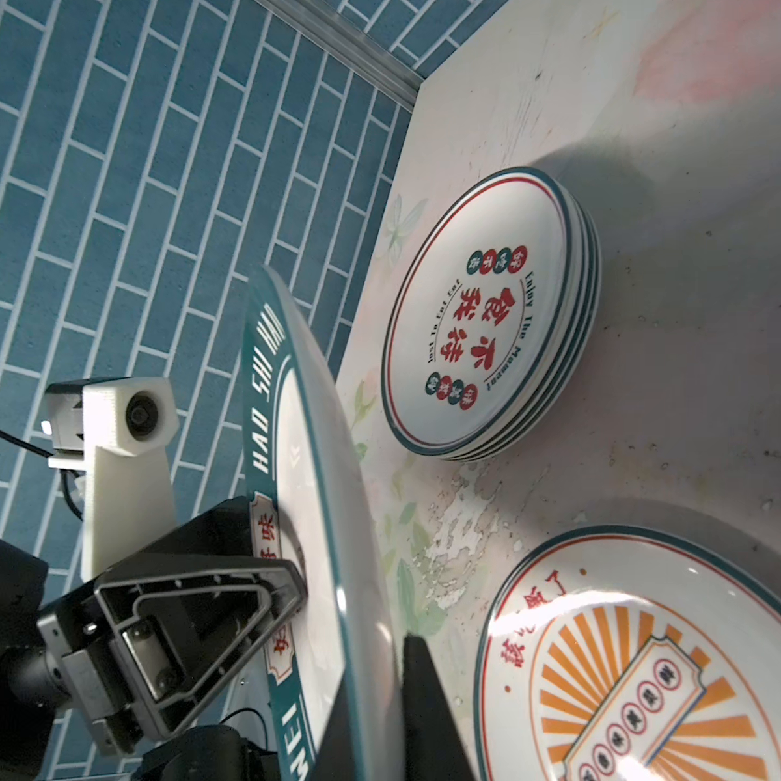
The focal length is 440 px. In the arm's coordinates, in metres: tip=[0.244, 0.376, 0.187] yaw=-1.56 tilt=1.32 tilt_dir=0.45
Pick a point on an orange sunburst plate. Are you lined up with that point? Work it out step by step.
Orange sunburst plate: pixel (694, 676)
Going straight down, the gripper lands at: (746, 685)
Error right in the picture ≈ -0.019 m
Error up in the picture ≈ 0.004 m
Picture right, in the arm's axes = (cos(yaw), sin(yaw)) = (cos(-1.56), sin(-1.56)) = (0.011, -1.000)
Picture up, in the arm's axes = (-sin(yaw), cos(yaw)) = (1.000, 0.011)
Move = error right × picture right + error up × picture up = -0.019 × (0.011, -1.000) + 0.004 × (1.000, 0.011) = (0.004, 0.019) m
New position = tip + move = (0.244, 0.376) + (0.004, 0.019) = (0.248, 0.395) m
Distance to move = √(0.004² + 0.019²) = 0.019 m
Lined up (within 0.02 m)? 0.019 < 0.02, so yes
